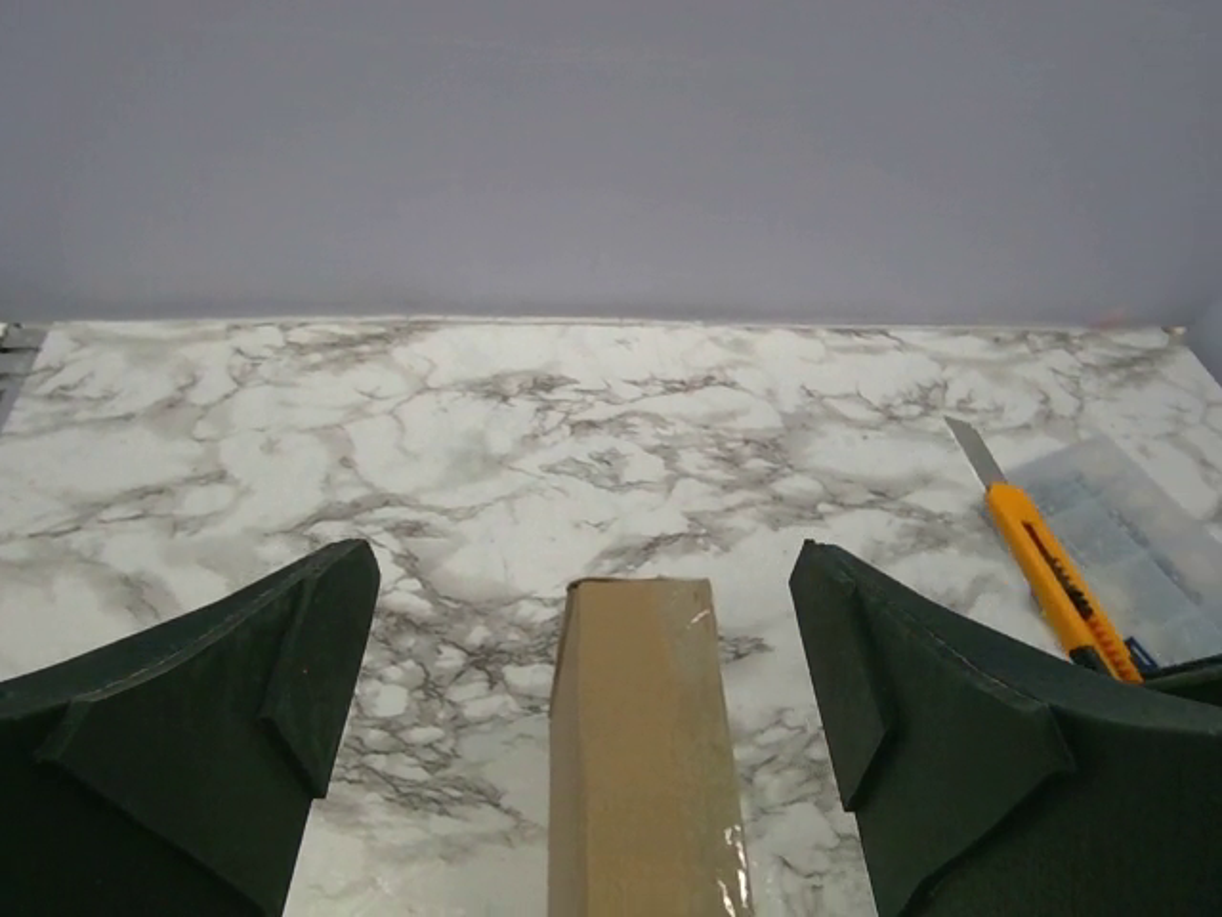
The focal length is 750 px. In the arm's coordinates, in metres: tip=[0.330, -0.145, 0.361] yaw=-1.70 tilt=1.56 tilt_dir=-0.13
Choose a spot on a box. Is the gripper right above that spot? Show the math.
Box: pixel (640, 765)
Spot straight below the gripper: (516, 892)
Gap right in the picture ≈ 0.039 m
Gap up in the picture ≈ 0.012 m
Picture right, in the arm's axes = (cos(yaw), sin(yaw)) = (cos(-1.70), sin(-1.70)) = (-0.129, -0.992)
Picture up, in the arm's axes = (-sin(yaw), cos(yaw)) = (0.992, -0.129)
Move = gap right × picture right + gap up × picture up = 0.039 × (-0.129, -0.992) + 0.012 × (0.992, -0.129) = (0.007, -0.040) m
Target = tip + move = (0.330, -0.145) + (0.007, -0.040) = (0.337, -0.185) m
Distance to move = √(0.007² + (-0.040)²) = 0.041 m
Lined up (within 0.02 m)? 0.041 ≥ 0.02, so no
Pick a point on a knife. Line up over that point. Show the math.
Knife: pixel (1047, 574)
Spot straight below the gripper: (516, 892)
Gap right in the picture ≈ 0.250 m
Gap up in the picture ≈ 0.117 m
Picture right, in the arm's axes = (cos(yaw), sin(yaw)) = (cos(-1.70), sin(-1.70)) = (-0.129, -0.992)
Picture up, in the arm's axes = (-sin(yaw), cos(yaw)) = (0.992, -0.129)
Move = gap right × picture right + gap up × picture up = 0.250 × (-0.129, -0.992) + 0.117 × (0.992, -0.129) = (0.084, -0.263) m
Target = tip + move = (0.330, -0.145) + (0.084, -0.263) = (0.414, -0.408) m
Distance to move = √(0.084² + (-0.263)²) = 0.276 m
Already lined up (within 0.02 m)? 0.276 ≥ 0.02, so no
